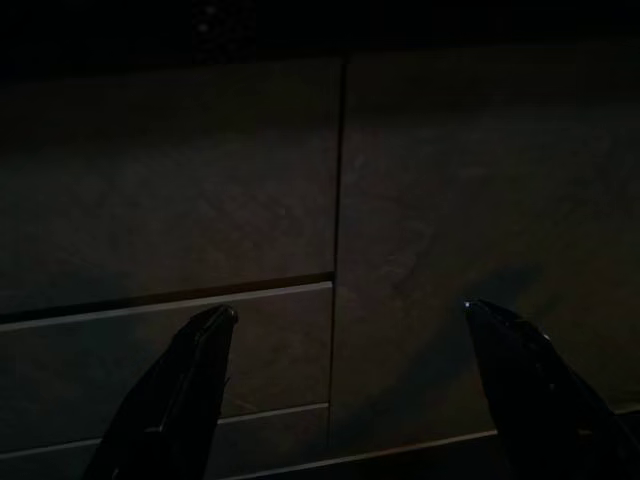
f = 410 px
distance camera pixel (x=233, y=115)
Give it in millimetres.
approx. 222 mm
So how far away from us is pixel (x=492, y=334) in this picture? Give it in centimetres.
approx. 9.8 cm
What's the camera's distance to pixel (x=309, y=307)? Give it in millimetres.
approx. 368 mm
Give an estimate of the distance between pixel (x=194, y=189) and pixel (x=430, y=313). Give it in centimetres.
approx. 26.9 cm
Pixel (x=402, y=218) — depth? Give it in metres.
approx. 0.305 m
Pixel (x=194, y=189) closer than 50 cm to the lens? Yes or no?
yes
